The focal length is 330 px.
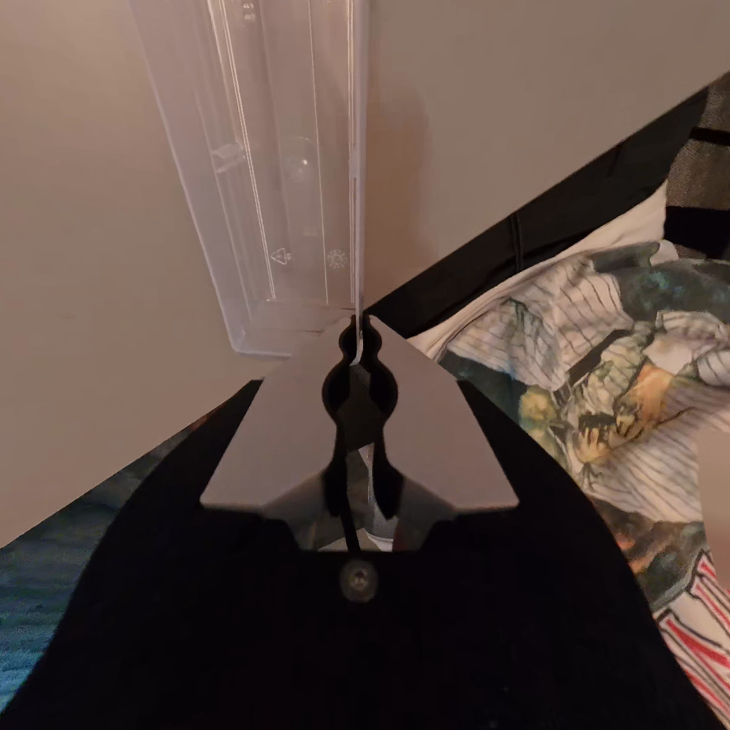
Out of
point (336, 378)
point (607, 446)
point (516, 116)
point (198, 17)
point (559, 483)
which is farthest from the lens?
point (607, 446)

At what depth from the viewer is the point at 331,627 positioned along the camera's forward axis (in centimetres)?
4.6

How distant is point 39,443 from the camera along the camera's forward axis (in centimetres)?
28.6

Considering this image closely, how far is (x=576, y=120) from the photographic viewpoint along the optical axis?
205 millimetres

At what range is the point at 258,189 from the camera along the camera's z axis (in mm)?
181

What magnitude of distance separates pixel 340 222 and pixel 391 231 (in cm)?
5.0

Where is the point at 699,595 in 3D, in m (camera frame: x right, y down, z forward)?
(0.228, 0.156, 0.232)

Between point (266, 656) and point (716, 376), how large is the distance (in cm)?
35.8

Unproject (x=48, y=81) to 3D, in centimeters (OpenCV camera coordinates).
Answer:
(-14.1, -12.7, 14.1)

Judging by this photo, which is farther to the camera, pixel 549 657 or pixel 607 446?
pixel 607 446

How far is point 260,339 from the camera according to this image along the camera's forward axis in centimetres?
18.9

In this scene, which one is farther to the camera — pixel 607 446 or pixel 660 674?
pixel 607 446

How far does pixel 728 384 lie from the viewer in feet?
0.831

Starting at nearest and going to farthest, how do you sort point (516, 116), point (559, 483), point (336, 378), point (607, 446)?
point (559, 483) < point (336, 378) < point (516, 116) < point (607, 446)

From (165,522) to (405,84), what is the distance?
0.220 metres

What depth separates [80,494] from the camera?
34.6 centimetres

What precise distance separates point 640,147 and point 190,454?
0.411 meters

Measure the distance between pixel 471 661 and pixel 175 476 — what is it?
6.1 cm

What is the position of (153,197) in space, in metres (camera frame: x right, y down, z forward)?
(-0.119, -0.095, 0.181)

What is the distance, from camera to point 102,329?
0.228 m

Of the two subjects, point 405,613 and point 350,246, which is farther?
point 350,246

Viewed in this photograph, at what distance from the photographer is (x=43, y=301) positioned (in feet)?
0.675

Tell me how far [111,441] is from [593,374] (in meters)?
0.438
